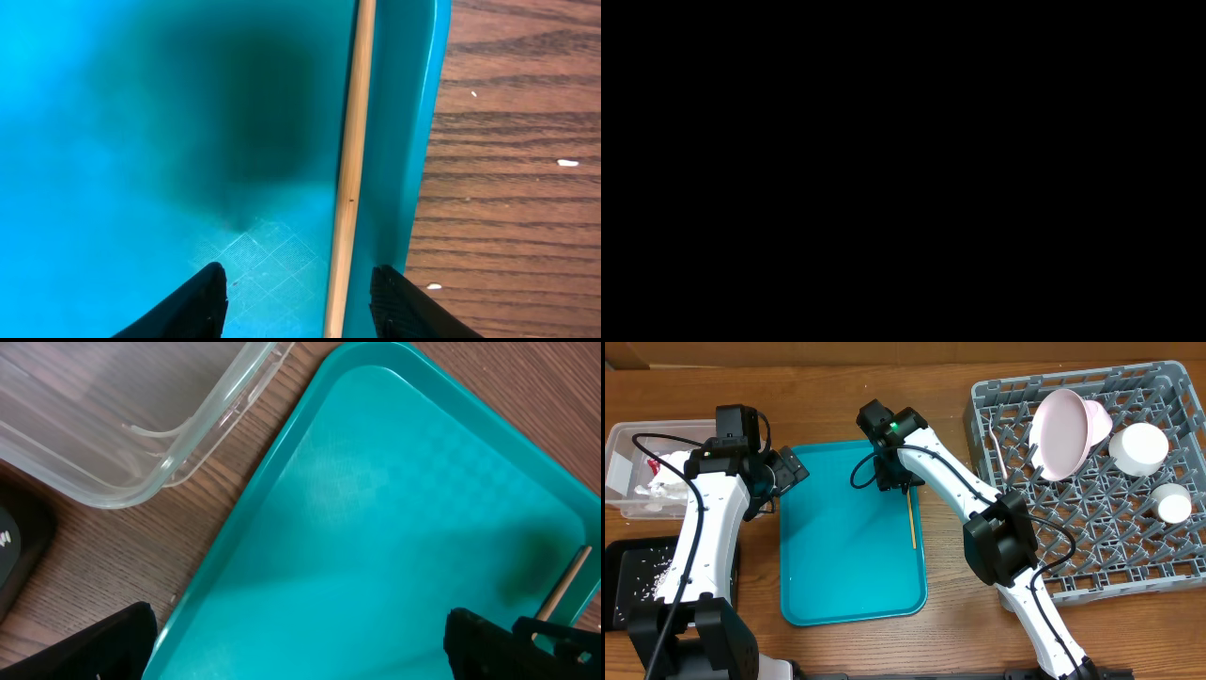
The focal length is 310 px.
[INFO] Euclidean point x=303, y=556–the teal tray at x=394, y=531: 7.4 centimeters
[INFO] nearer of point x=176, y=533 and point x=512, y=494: Point x=176, y=533
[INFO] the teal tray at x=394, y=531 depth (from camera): 23.7 centimeters
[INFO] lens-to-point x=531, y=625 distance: 22.9 centimeters
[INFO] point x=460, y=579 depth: 25.4 centimeters
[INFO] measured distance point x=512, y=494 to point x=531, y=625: 10.2 centimeters
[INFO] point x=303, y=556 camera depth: 22.7 centimeters
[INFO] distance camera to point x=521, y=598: 26.9 centimeters
